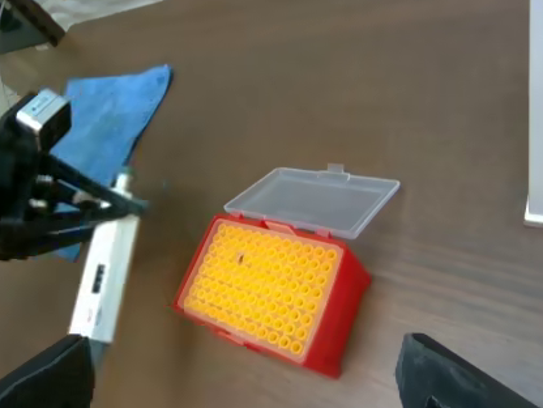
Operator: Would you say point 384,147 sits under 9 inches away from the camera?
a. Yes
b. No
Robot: b. No
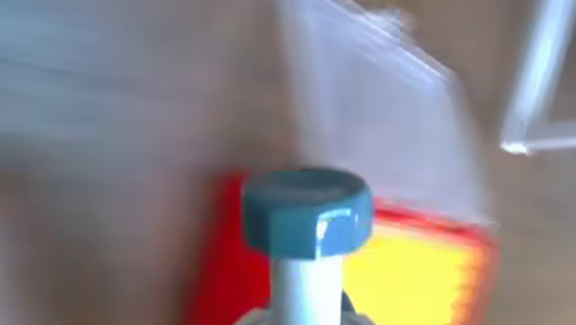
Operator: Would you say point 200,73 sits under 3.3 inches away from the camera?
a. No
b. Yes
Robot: a. No
